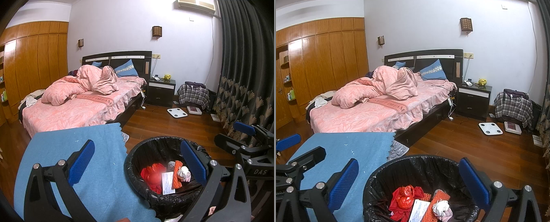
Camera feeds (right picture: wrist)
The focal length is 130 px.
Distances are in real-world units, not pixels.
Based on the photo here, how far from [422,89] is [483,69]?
1.090 metres

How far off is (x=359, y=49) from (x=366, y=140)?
3551 millimetres

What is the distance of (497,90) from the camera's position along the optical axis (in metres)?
1.643

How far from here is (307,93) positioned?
2248 mm

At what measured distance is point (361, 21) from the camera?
2.874 meters

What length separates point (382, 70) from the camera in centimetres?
145.3

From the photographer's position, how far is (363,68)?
346.1 centimetres

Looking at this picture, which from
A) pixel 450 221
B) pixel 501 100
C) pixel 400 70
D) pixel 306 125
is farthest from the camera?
pixel 306 125

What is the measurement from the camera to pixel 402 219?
30.0 cm

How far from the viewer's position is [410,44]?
2397 millimetres

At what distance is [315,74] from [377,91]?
2.297m

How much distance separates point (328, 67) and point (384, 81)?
2.352m

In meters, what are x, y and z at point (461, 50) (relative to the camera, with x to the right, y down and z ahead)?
(0.796, -1.021, 1.794)

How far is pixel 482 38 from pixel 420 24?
1220 millimetres

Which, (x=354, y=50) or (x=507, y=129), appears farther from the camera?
(x=354, y=50)

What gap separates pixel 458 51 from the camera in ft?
6.006

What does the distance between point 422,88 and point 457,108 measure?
25.82 inches

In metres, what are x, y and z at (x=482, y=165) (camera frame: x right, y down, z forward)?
(0.646, 0.478, 0.935)

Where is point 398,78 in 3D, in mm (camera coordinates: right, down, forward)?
(-149, -340, 1263)

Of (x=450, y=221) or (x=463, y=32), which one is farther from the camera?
(x=463, y=32)

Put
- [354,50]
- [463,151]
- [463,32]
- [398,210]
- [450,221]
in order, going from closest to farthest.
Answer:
[450,221]
[398,210]
[463,151]
[463,32]
[354,50]

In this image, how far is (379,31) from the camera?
2.805 m

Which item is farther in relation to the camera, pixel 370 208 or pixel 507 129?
pixel 507 129
